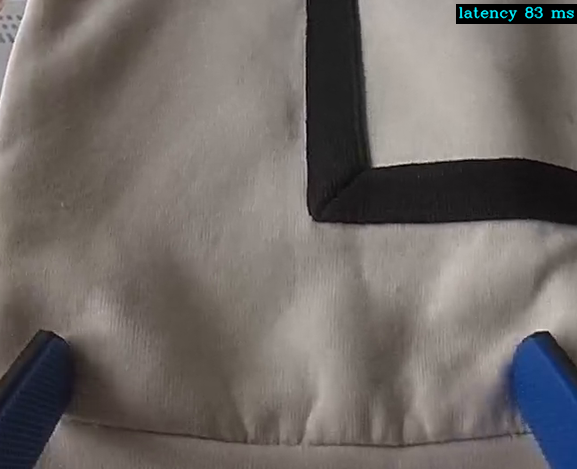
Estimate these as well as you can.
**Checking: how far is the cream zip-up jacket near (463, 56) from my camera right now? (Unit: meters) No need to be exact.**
0.14

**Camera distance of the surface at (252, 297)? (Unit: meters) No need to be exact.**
0.12

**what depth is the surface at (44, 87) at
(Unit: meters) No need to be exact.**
0.13

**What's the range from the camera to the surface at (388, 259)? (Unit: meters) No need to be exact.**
0.12

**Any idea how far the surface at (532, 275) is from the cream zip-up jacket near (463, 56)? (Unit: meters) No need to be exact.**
0.06

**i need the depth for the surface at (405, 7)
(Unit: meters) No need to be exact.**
0.15

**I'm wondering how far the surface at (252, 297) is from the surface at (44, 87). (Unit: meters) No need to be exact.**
0.08

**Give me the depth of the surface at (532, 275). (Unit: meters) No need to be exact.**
0.12

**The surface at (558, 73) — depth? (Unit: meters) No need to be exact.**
0.14

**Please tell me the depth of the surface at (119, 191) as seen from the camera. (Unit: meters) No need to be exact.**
0.13

